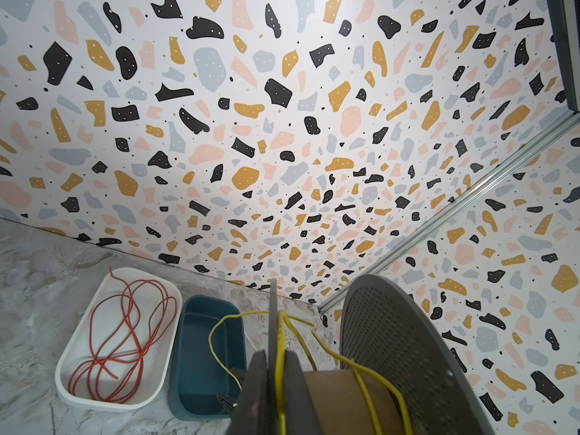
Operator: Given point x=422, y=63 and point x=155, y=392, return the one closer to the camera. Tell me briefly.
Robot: point x=155, y=392
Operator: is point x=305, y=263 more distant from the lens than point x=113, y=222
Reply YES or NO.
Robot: YES
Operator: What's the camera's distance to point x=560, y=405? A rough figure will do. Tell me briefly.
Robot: Estimated at 56 cm.
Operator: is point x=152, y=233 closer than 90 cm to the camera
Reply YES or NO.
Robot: YES
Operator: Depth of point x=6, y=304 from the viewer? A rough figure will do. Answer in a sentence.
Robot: Its depth is about 40 cm.
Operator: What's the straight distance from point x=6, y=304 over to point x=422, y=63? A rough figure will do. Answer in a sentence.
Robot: It's about 88 cm.
